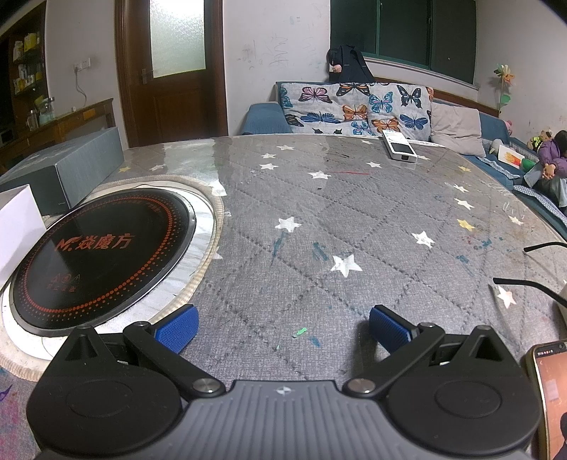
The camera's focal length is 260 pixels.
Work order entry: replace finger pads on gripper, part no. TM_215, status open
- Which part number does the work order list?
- TM_215
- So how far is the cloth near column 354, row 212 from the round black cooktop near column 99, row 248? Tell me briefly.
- Somewhere around 0.259 meters.
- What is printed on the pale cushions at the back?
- Blue and orange butterflies
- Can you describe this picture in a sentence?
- A dark two-fingered gripper with blue pads reaches over a grey quilted surface dotted with stars, with a round black disc to the left and a room with a door and cushions behind.
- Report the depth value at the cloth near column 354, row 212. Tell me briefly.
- Its depth is about 0.252 meters.
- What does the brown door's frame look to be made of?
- Wood
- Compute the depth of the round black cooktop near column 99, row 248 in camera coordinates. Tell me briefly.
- Roughly 0.217 meters from the viewpoint.
